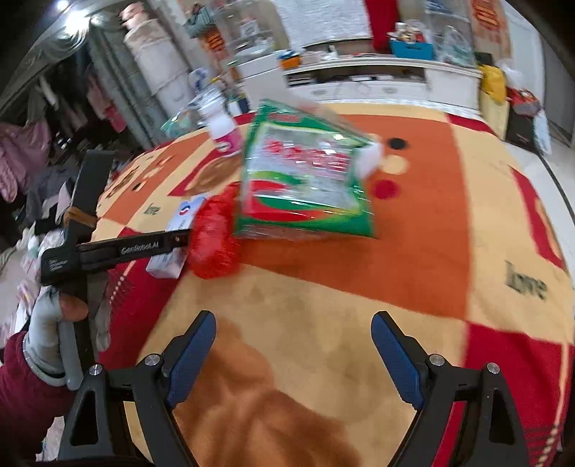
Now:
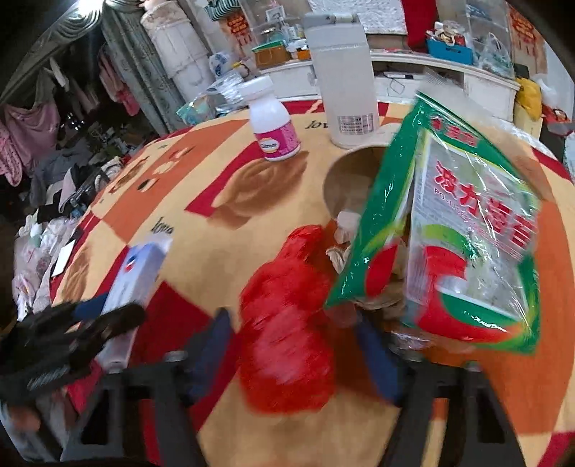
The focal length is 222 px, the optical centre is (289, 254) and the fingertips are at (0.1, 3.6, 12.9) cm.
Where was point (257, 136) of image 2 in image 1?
[215, 141]
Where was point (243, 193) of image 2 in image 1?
[205, 179]
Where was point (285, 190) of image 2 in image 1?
[230, 173]
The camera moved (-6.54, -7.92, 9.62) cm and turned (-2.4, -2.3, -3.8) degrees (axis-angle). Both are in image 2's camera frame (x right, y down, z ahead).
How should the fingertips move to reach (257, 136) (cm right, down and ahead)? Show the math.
Match in image 1: (215, 141)
Lens distortion: too large to triangulate
Estimated depth ≈ 24.1 cm
Right of the camera ≈ -3.8 cm
Down from the camera ≈ -14.5 cm
Offset = (right, down, depth) - fingertips = (-3.8, -14.5, 24.1) - (0.1, 3.6, 12.9) = (-3.9, -18.1, 11.2) cm
Is that point where the fingertips would close? no
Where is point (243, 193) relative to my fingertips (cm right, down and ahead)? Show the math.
Match in image 1: (205, 179)
Lens distortion: too large to triangulate
Estimated depth ≈ 23.9 cm
Right of the camera ≈ -5.2 cm
Down from the camera ≈ -6.9 cm
Offset = (right, down, depth) - fingertips = (-5.2, -6.9, 23.9) - (0.1, 3.6, 12.9) = (-5.3, -10.5, 11.0) cm
Is that point where the fingertips would close? no
